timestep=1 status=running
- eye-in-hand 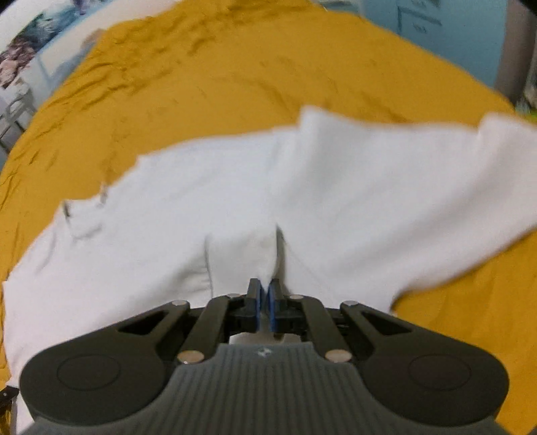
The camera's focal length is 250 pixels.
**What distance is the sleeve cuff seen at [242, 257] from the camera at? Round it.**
I'd say 17 centimeters.

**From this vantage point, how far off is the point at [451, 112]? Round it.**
24 centimeters from the camera.

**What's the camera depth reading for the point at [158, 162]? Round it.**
Around 30 centimeters.

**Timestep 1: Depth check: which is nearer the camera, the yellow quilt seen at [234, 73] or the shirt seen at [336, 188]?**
The shirt is closer.

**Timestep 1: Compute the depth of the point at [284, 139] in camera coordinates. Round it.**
The point at [284, 139] sits about 24 centimeters away.

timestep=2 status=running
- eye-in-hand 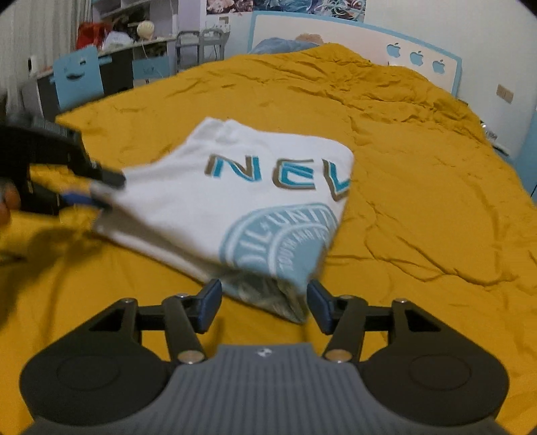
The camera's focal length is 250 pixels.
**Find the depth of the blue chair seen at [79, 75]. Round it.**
I'd estimate 119 centimeters.

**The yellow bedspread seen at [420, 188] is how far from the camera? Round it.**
It's 36 centimeters away.

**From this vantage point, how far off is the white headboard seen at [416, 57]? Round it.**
Roughly 119 centimeters.

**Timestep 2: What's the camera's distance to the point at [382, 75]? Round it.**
It's about 103 centimeters away.

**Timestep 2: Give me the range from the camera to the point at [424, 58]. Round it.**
117 centimeters.

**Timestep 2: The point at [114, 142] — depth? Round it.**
The camera is 42 centimeters from the point at [114, 142].

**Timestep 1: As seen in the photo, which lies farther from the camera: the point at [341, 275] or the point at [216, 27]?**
the point at [216, 27]

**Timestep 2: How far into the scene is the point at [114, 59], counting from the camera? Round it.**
It's about 154 centimeters away.

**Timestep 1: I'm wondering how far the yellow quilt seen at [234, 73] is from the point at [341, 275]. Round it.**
Somewhere around 40 centimeters.

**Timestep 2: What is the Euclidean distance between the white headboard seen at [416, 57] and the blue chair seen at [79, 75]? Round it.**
About 237 centimeters apart.

